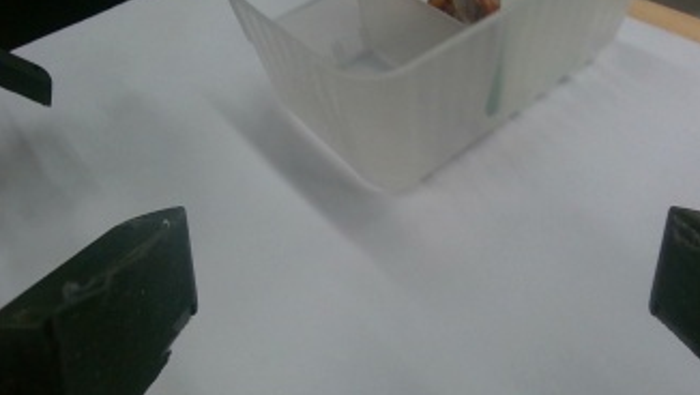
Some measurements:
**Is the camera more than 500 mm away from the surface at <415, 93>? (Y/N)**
N

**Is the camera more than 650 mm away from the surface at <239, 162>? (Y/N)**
N

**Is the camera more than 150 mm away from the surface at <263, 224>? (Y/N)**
Y

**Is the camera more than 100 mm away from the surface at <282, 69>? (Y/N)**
Y

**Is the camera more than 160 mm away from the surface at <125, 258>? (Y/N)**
N

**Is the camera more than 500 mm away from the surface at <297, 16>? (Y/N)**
N

